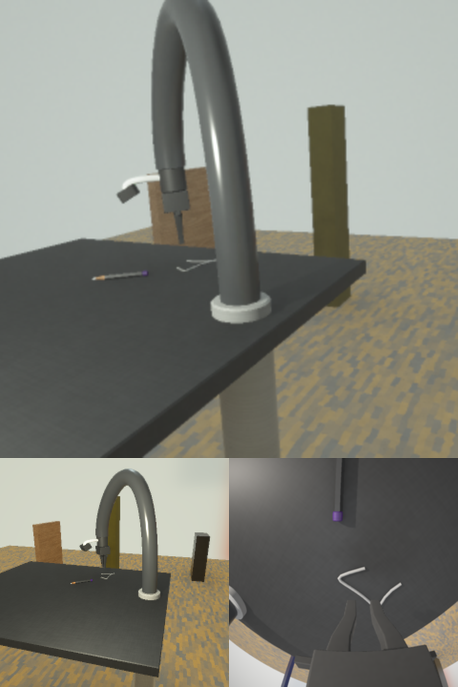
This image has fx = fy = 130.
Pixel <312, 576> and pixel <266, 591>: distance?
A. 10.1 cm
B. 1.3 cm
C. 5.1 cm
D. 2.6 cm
A. 10.1 cm
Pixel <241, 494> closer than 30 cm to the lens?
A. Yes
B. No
A. Yes
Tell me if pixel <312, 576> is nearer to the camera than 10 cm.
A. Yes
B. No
B. No
